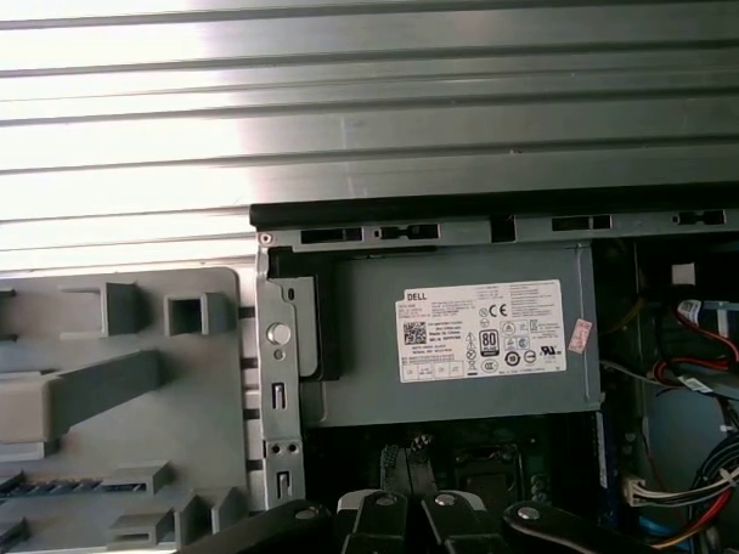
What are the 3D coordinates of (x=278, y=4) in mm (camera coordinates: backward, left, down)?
(-386, 73, -219)

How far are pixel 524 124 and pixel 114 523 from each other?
0.436 metres

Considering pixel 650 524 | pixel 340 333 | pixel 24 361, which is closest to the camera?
pixel 340 333

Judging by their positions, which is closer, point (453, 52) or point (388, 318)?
point (388, 318)

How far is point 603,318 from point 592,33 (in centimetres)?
23.1

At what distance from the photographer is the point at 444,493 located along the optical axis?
0.375ft

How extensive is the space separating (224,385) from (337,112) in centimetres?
23.1

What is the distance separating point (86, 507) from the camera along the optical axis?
0.364 meters

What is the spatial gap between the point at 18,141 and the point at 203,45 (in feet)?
0.541

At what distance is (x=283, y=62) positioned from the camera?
38.4 cm

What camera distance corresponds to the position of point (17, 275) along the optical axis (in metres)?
0.378

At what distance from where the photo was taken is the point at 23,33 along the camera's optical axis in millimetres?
384

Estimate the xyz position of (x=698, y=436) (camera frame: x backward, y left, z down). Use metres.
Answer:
(-0.371, -0.259, 0.126)

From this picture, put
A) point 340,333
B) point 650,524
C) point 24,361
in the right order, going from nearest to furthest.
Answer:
point 340,333
point 650,524
point 24,361

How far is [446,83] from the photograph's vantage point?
0.384 m

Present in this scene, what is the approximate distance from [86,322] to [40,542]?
17.0 centimetres

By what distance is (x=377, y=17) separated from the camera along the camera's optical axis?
0.386 meters

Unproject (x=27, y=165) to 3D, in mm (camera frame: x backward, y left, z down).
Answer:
(-381, 271, -88)

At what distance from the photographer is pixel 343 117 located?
383 mm

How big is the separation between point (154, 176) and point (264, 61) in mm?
126

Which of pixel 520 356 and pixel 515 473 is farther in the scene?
pixel 515 473

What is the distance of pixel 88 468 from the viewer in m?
0.365

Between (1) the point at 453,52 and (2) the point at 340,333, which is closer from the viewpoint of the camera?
(2) the point at 340,333
